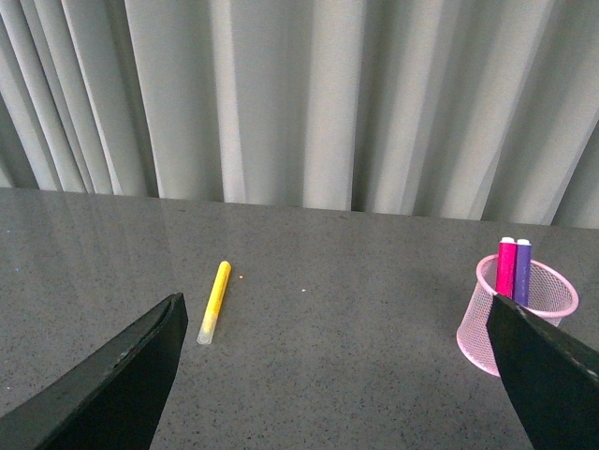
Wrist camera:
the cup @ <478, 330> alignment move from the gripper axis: right: 177 mm, then down: 211 mm
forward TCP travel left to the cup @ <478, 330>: 202 mm
